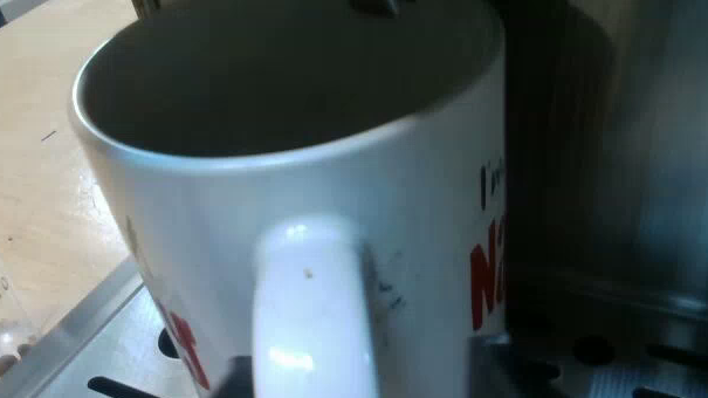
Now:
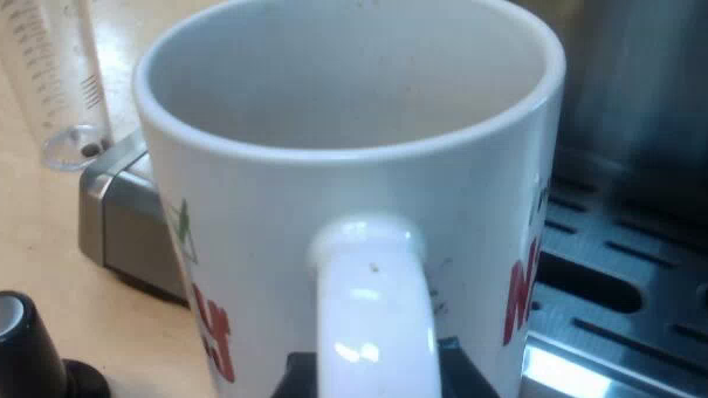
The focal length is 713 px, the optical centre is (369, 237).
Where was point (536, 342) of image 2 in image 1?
out of view
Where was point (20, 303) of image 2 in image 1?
out of view
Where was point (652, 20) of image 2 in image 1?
out of view
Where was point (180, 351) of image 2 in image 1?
out of view
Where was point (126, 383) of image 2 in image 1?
out of view
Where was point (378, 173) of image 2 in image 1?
moved
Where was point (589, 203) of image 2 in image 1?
out of view
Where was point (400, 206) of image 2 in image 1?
moved
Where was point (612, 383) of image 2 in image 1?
out of view
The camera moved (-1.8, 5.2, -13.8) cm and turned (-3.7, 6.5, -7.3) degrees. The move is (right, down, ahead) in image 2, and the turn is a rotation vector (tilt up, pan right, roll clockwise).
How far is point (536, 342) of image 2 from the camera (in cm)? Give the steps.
Same point in image 1: out of view, so can't triangulate
Estimated depth: about 26.5 cm
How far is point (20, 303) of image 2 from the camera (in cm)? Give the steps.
Same point in image 1: out of view, so can't triangulate
Estimated depth: about 24.9 cm
